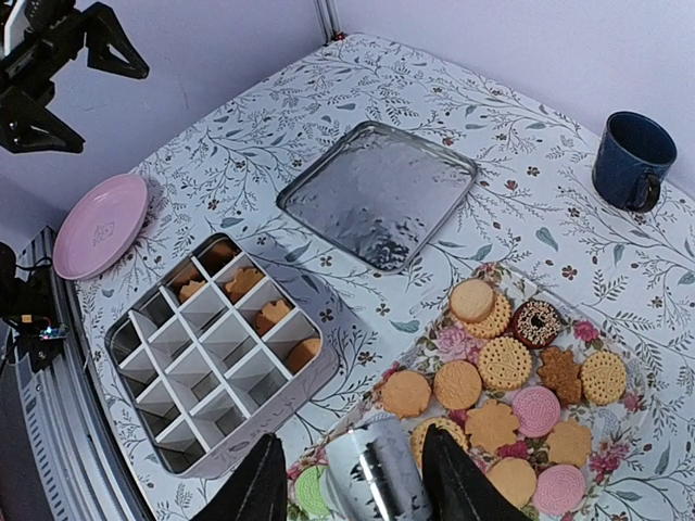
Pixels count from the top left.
Scanning this image right to left, as in Arabic, would you reach the orange cookie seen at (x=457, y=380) after or before the centre? Answer in JSON.
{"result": "before"}
Suppose a hand presses on the camera-view right side of the orange cookie and shoves it sideways; will the orange cookie go toward the gripper or away from the gripper? Answer in JSON.
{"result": "toward the gripper"}
